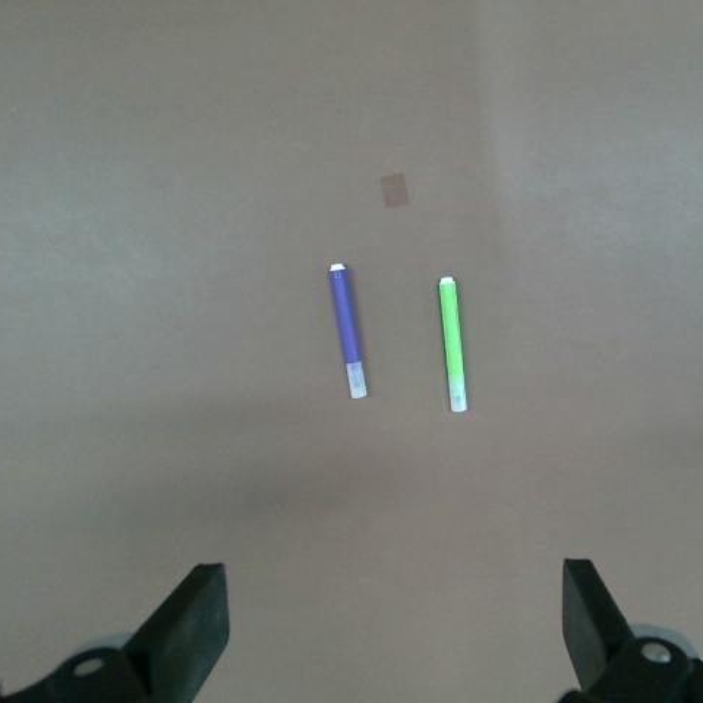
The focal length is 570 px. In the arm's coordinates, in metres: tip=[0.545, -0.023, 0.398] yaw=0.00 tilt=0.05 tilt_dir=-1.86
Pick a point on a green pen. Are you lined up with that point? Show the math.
Green pen: at (447, 284)
Where the gripper would land: (429, 366)
Error right in the image ≈ 0.019 m
Error up in the image ≈ 0.081 m
Image right, in the arm's axes = (cos(yaw), sin(yaw)) = (cos(0.00), sin(0.00)) = (1.000, 0.000)
Image up, in the arm's axes = (-sin(yaw), cos(yaw)) = (0.000, 1.000)
Move = error right * image right + error up * image up = 0.019 * (1.000, 0.000) + 0.081 * (0.000, 1.000) = (0.019, 0.081) m
Goal = tip + move = (0.545, -0.023) + (0.019, 0.081) = (0.564, 0.058) m
Length of the move = sqrt(0.019^2 + 0.081^2) = 0.083 m
Lined up (within 0.02 m)? 0.083 >= 0.02, so no
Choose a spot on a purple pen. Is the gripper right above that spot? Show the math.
Purple pen: at (339, 274)
Where the gripper would land: (429, 366)
Error right in the image ≈ -0.086 m
Error up in the image ≈ 0.092 m
Image right, in the arm's axes = (cos(yaw), sin(yaw)) = (cos(0.00), sin(0.00)) = (1.000, 0.000)
Image up, in the arm's axes = (-sin(yaw), cos(yaw)) = (0.000, 1.000)
Move = error right * image right + error up * image up = -0.086 * (1.000, 0.000) + 0.092 * (0.000, 1.000) = (-0.086, 0.092) m
Goal = tip + move = (0.545, -0.023) + (-0.086, 0.092) = (0.459, 0.069) m
Length of the move = sqrt((-0.086)^2 + 0.092^2) = 0.126 m
Lined up (within 0.02 m)? 0.126 >= 0.02, so no
